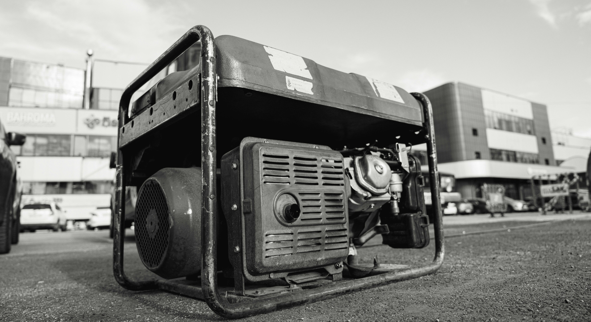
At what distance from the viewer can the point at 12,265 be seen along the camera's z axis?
13.5ft

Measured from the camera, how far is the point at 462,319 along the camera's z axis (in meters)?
1.50

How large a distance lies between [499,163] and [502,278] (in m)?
40.8

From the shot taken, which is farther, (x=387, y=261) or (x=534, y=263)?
(x=387, y=261)

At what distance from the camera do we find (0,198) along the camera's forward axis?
199 inches

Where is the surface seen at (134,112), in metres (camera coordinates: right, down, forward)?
(-1.03, -0.31, 2.42)

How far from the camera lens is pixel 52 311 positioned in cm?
197

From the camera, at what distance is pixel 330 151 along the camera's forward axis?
6.69 feet

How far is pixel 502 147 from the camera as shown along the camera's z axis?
130 ft

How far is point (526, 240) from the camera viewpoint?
15.2 feet

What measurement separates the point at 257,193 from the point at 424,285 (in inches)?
48.5

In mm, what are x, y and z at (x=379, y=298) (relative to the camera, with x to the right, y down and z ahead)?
(430, 702, 1920)

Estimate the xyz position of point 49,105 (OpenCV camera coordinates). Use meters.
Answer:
(-25.01, -5.63, 38.34)

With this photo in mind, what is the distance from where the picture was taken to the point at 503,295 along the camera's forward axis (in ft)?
6.07

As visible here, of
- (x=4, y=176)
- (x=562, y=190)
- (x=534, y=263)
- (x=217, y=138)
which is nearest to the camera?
(x=217, y=138)

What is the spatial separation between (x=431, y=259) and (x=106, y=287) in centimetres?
271

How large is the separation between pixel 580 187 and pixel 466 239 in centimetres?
3283

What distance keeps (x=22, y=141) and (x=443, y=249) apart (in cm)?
619

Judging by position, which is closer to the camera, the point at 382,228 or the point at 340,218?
the point at 340,218

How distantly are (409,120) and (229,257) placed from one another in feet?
4.94

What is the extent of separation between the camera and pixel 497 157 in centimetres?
3891

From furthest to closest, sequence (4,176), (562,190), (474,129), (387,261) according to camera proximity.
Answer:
1. (474,129)
2. (562,190)
3. (4,176)
4. (387,261)

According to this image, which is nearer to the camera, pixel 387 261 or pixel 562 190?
pixel 387 261
